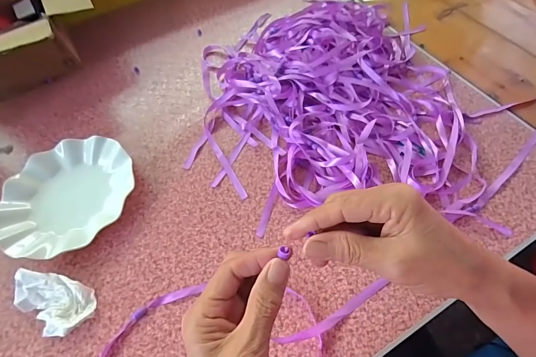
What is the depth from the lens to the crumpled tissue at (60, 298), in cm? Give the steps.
Edge pixels: (13, 302), (96, 302)
Physical size parallel to the image plane ≈ 10.0 cm
Size in the image = 96 - 13 = 83 px
Focal length ≈ 320 px
Depth = focal length × physical size / size in the image = 320 × 10.0 / 83 = 38.6 cm
